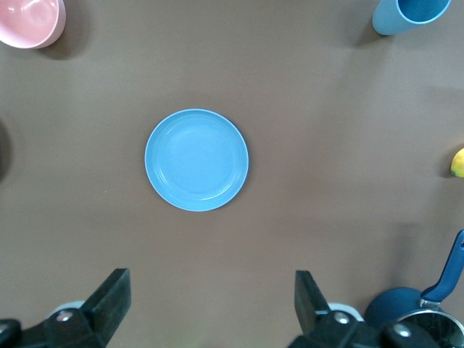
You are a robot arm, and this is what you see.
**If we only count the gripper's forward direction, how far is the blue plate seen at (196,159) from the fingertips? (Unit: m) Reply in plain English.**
0.40 m along the approach axis.

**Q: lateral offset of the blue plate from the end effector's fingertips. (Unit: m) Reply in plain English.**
That's 0.06 m left.

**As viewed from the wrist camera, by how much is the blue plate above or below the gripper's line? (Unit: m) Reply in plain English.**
Approximately 0.04 m up.

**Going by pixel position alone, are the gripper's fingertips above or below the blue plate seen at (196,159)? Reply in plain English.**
The gripper's fingertips appear below the blue plate seen at (196,159) in the frame.

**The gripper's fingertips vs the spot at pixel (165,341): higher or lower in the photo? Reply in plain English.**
The gripper's fingertips are higher in the photo.

